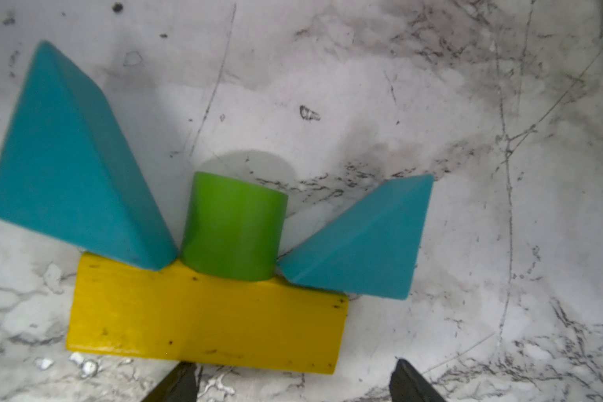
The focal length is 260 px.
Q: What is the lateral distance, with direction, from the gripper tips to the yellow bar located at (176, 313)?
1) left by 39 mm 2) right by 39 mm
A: 1)
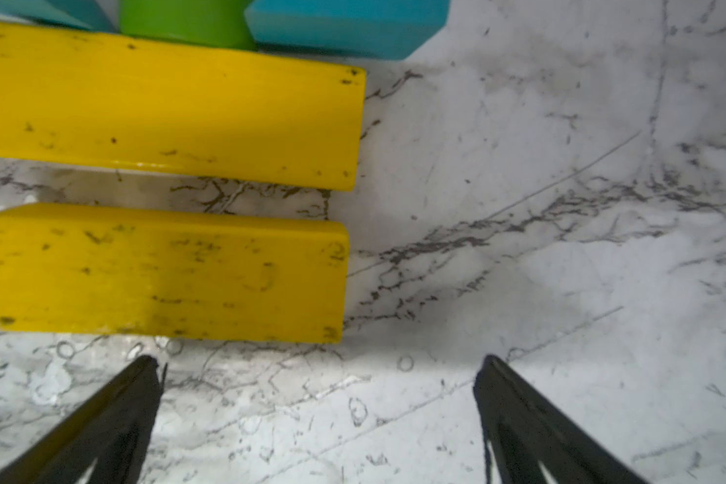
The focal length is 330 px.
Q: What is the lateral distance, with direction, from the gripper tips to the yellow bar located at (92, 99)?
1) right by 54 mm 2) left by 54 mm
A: 2)
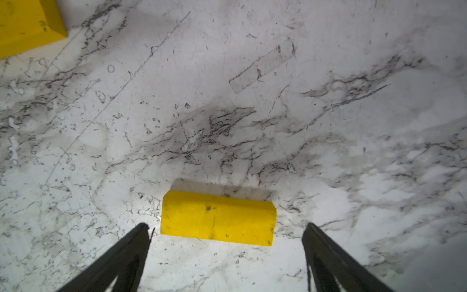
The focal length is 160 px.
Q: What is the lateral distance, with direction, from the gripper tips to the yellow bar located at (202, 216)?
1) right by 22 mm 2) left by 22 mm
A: 2)
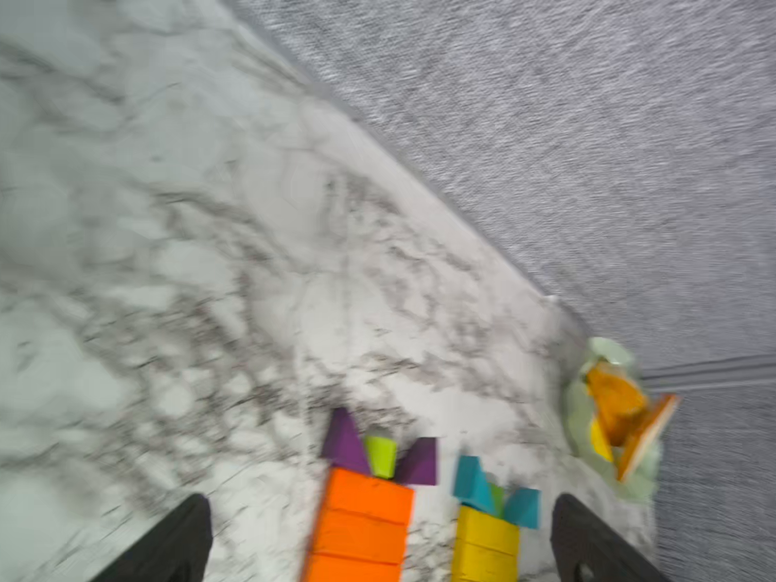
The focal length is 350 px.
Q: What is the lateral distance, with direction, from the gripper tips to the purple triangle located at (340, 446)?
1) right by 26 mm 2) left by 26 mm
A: 2)
